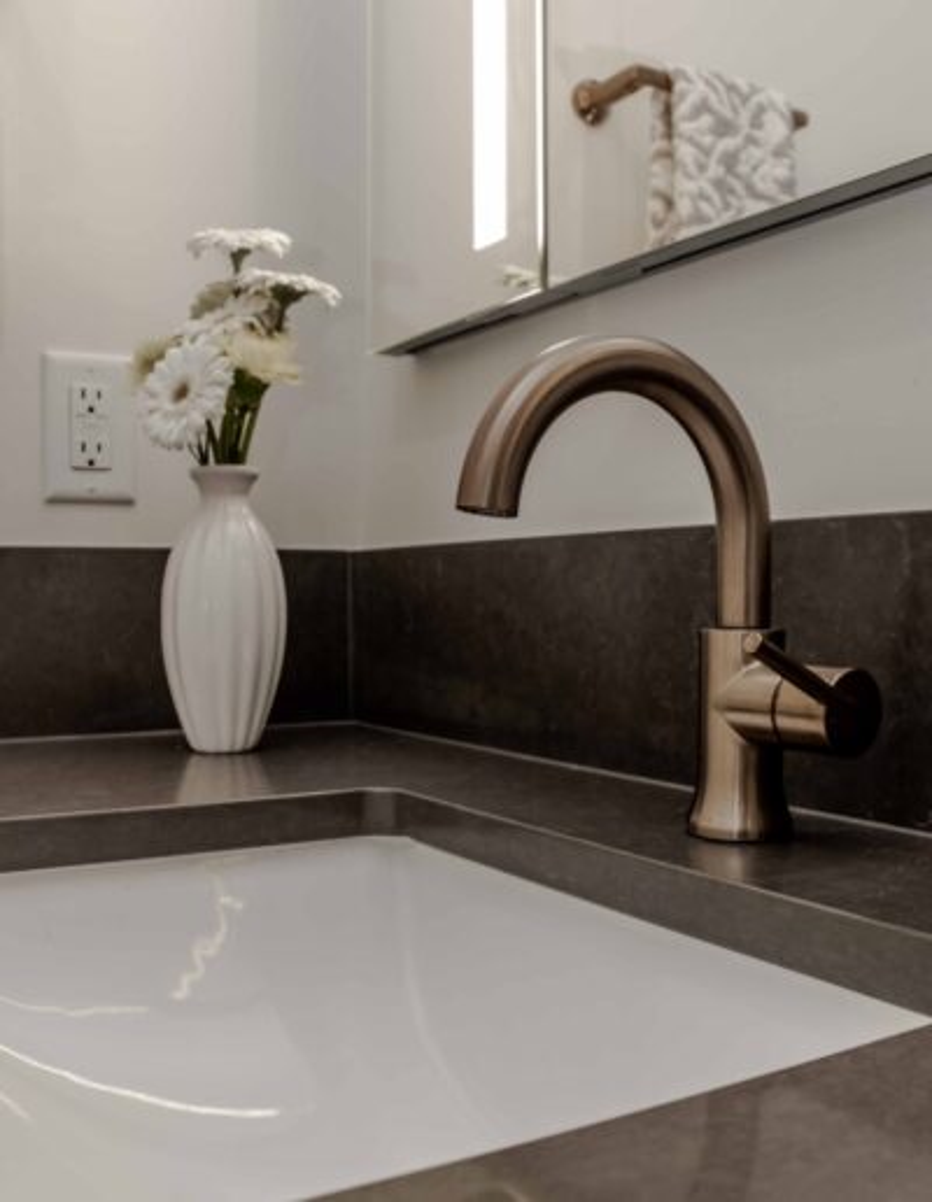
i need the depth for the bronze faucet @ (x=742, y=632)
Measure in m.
1.04 m.

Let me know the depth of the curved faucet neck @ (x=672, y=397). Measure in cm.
104 cm.

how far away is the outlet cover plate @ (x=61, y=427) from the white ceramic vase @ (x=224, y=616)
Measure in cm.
21 cm.

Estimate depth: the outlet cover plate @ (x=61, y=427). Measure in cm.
149 cm.

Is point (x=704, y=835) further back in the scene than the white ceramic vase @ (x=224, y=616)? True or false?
False.

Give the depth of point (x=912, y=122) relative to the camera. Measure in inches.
43 in.

